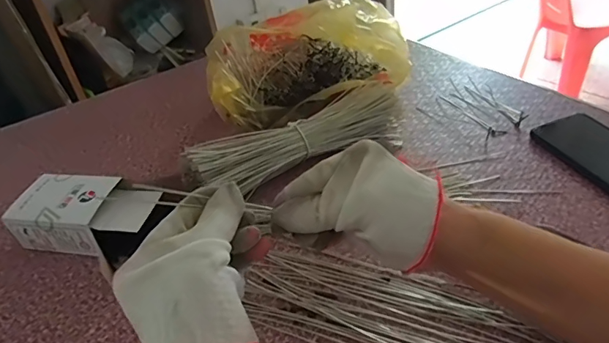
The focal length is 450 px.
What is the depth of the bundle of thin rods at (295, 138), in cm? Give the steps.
Opposite edges: (189, 176), (402, 107)
Real size ≈ 26.1 cm
Apparent size = √((402 - 189)² + (176 - 107)²) = 224 px
Depth = focal length · real size / apparent size = 450 · 26.1 / 224 = 52.4 cm
